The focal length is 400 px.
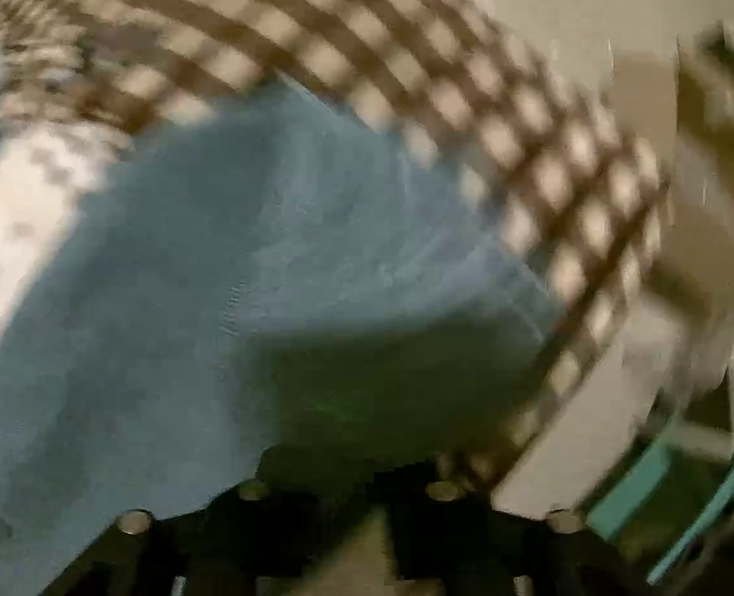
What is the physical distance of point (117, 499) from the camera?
0.095 metres

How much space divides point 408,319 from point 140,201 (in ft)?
0.289

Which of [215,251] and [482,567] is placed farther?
[215,251]

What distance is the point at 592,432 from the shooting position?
415 mm

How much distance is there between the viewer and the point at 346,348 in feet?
0.348

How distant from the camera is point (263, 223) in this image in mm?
109

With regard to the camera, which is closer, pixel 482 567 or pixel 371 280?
pixel 482 567

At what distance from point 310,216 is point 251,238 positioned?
1.8cm

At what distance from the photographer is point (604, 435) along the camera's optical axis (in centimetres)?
41.4

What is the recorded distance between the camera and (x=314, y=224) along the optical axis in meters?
0.110

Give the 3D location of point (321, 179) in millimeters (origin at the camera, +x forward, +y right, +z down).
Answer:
(111, -13, -34)

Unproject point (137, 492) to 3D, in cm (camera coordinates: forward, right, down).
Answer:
(9.6, -7.0, 6.0)

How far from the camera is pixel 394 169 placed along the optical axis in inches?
4.58

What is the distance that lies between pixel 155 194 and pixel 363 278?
68 millimetres

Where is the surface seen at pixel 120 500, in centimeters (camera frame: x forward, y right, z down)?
(9.5, -7.8, 6.4)

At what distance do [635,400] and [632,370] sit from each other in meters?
0.041

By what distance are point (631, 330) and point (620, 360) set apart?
1.67 inches

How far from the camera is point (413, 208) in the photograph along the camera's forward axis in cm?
11.7

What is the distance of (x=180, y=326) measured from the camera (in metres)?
0.108

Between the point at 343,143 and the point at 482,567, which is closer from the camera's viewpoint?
the point at 482,567

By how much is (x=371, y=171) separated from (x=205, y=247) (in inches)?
2.12
